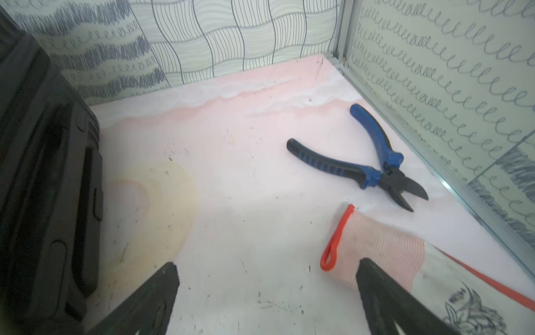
Estimate how far the suitcase @ (43, 174) sits to the left or right of the gripper tips. (Unit: cm)
Left: 20 cm
Report the distance the suitcase @ (43, 174) lies ahead of the fingertips along the gripper's heading. (Unit: cm)
8 cm
